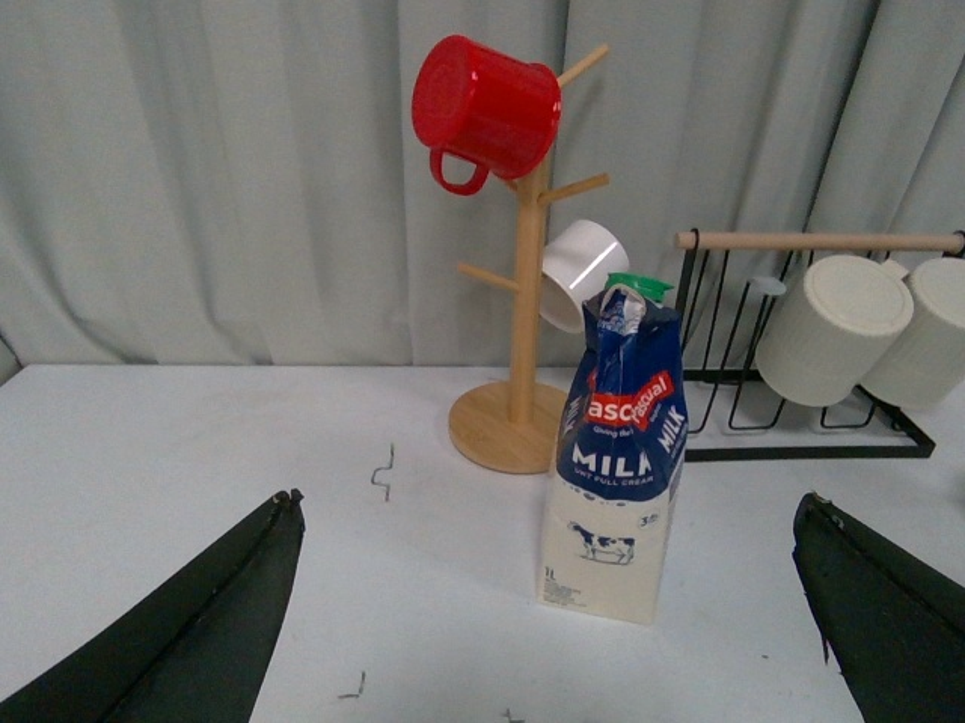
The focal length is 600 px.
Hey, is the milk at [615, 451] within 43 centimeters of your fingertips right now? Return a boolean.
true
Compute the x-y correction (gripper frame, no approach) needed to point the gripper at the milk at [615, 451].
5.8 centimeters to the right and 11.4 centimeters down
